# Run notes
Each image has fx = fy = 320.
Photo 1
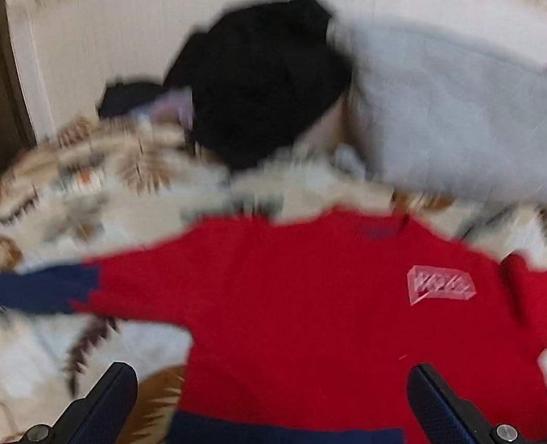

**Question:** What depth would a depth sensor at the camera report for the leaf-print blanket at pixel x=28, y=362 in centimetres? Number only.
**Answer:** 24.2

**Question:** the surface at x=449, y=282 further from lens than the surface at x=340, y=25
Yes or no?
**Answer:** no

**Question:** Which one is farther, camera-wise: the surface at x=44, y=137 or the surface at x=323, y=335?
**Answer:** surface at x=44, y=137

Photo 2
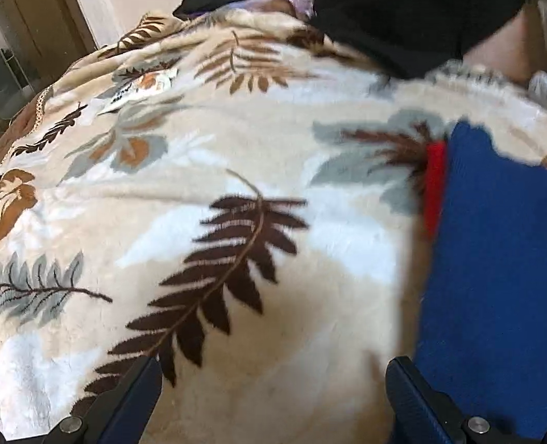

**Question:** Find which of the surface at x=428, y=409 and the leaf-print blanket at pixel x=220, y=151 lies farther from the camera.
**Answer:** leaf-print blanket at pixel x=220, y=151

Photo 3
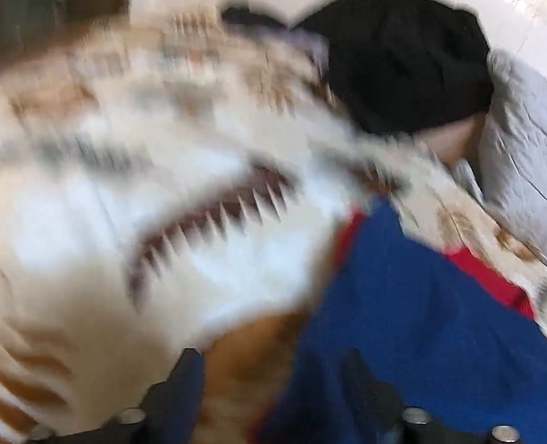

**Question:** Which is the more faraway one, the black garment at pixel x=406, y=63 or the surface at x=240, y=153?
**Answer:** black garment at pixel x=406, y=63

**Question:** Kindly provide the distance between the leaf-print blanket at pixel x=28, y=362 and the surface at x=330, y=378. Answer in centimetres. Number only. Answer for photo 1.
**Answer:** 31.7

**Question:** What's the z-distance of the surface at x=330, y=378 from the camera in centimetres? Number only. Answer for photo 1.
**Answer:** 25.2

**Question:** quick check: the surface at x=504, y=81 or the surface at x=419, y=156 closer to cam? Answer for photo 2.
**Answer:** surface at x=419, y=156

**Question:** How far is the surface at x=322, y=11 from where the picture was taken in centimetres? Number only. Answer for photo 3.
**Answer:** 67.2

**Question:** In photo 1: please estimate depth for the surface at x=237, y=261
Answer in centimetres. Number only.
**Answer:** 36.0

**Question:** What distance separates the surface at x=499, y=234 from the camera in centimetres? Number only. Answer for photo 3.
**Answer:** 42.3

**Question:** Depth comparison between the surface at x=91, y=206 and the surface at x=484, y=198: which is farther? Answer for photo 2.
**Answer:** surface at x=91, y=206

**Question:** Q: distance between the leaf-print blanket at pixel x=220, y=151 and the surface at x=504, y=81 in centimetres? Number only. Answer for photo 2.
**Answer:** 36.9

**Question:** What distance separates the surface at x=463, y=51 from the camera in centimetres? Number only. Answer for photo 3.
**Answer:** 55.9

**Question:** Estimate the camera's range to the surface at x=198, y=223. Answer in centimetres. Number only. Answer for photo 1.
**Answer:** 40.1

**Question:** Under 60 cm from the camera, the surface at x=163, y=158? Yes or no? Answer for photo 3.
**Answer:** yes

